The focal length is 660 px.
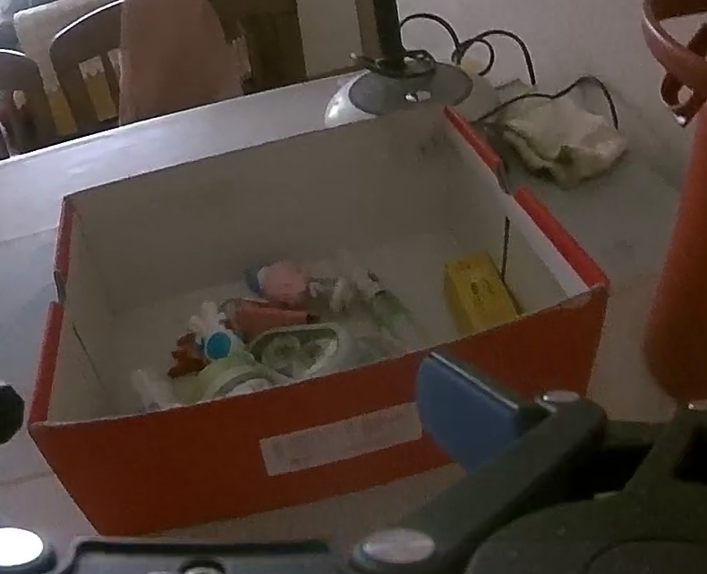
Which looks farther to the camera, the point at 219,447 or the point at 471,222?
the point at 471,222

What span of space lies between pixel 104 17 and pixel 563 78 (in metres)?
0.743

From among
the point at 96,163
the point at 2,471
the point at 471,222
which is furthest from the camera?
the point at 96,163

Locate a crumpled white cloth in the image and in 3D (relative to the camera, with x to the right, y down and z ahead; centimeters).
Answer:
(560, 141), at (18.5, -11.9, 55.4)

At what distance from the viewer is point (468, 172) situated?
0.429 meters

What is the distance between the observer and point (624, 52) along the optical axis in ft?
1.941

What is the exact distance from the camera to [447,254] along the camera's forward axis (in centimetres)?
47.7

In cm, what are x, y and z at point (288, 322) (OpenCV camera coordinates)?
(-4.0, 2.2, 41.4)

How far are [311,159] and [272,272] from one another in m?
0.079

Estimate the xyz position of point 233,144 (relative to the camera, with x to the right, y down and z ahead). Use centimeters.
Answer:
(-11.7, -14.0, 63.5)

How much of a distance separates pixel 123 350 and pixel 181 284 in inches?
2.61

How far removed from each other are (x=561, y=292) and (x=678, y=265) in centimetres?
6.9

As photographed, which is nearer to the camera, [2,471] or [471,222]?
[2,471]

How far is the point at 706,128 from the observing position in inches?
10.40

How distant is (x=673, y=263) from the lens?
1.113 ft

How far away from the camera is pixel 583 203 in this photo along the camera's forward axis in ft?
1.673

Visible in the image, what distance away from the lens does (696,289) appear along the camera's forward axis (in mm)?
309

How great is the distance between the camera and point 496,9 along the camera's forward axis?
2.575ft
